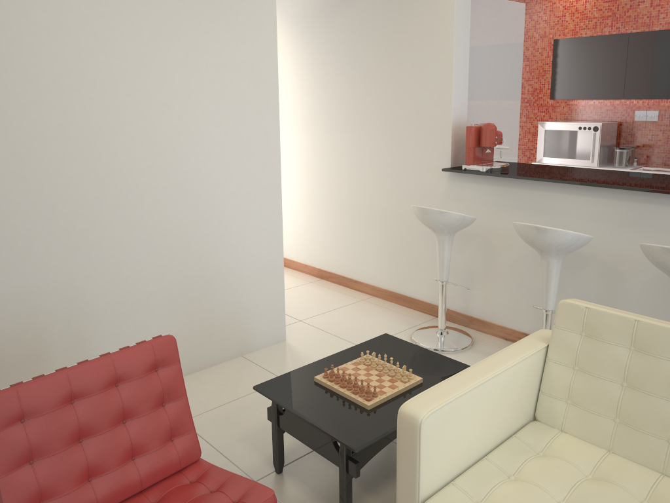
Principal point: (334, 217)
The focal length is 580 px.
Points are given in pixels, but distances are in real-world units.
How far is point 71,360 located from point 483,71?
12.1 feet

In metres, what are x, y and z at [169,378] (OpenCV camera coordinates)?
(-0.64, 0.63, 2.26)

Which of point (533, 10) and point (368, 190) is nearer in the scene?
point (368, 190)

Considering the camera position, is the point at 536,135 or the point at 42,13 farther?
the point at 536,135

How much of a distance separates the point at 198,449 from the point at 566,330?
1530 mm

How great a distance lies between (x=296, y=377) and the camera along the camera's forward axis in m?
2.77

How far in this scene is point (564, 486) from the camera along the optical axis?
1.94 meters

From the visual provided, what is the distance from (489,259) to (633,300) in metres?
1.00

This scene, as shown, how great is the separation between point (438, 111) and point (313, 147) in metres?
1.52

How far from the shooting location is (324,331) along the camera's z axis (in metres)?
4.38

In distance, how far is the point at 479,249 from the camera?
4265 millimetres

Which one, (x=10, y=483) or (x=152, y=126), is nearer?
(x=10, y=483)

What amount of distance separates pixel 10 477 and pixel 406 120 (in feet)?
11.7

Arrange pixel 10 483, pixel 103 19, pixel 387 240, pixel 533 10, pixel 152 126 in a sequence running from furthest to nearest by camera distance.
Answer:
pixel 533 10, pixel 387 240, pixel 152 126, pixel 103 19, pixel 10 483

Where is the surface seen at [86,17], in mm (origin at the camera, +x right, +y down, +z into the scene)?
(-1288, -1033, 2997)

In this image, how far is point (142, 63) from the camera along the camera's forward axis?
10.6 ft

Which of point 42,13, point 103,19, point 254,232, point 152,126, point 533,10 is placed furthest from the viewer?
point 533,10

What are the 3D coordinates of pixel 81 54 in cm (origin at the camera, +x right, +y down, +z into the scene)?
(-132, -85, 301)

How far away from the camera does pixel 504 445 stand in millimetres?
2169

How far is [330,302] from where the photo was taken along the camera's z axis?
16.4 ft

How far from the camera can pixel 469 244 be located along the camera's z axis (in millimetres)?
4321

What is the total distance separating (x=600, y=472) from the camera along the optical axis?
202 centimetres

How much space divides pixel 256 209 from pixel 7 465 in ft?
7.46
